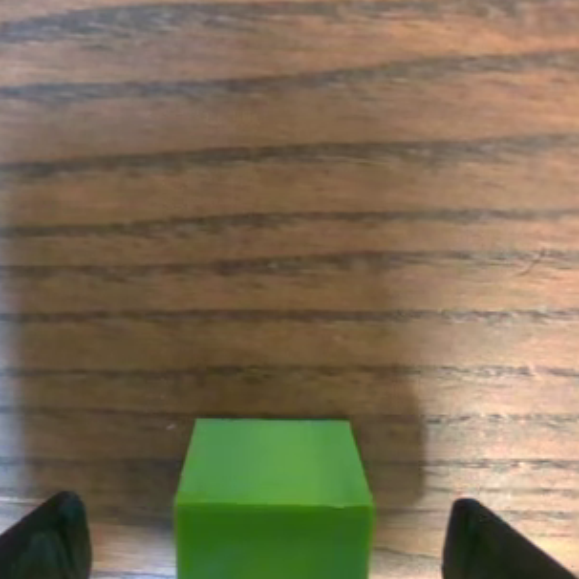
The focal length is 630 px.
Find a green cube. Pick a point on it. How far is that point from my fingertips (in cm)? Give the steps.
Where the fingertips would meet: pixel (264, 529), depth ≈ 9.9 cm
Green cube: pixel (276, 511), depth ≈ 8.2 cm
Forward = object depth - fingertip depth = 8.2 - 9.9 = -1.7 cm
Right of the fingertips ≈ 0.1 cm
Down from the fingertips ≈ -0.8 cm
Straight-line distance = sqrt(forward^2 + right^2 + down^2) = sqrt((-1.7)^2 + 0.1^2 + (-0.8)^2) = 1.9 cm
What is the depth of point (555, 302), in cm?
10.7
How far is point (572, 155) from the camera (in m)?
0.101
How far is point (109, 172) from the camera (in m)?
0.101
